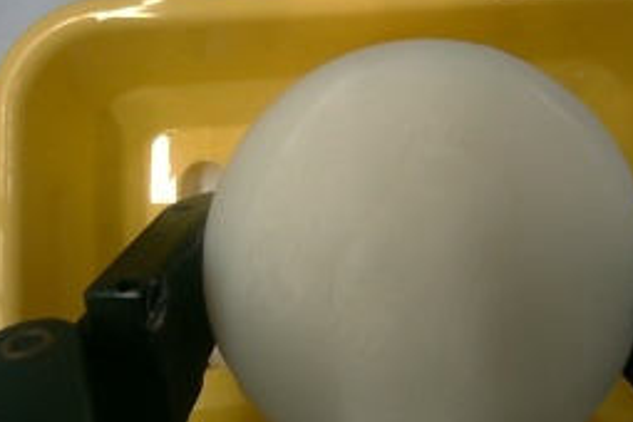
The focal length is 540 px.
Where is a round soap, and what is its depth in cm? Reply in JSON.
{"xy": [425, 237], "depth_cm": 6.1}
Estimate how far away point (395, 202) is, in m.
0.061
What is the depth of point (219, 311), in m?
0.066
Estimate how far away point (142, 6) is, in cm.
9.2
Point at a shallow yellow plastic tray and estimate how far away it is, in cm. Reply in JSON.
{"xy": [140, 75], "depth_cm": 10.4}
